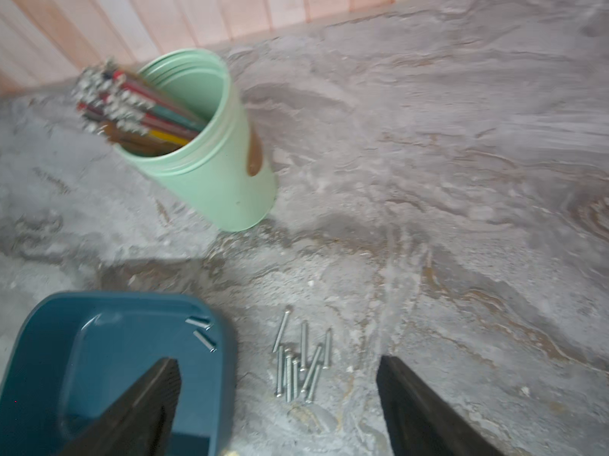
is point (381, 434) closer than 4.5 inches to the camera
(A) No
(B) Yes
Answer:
A
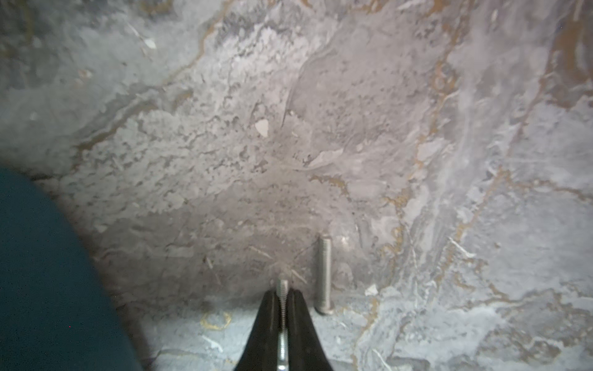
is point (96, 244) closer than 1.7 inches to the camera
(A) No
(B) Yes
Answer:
A
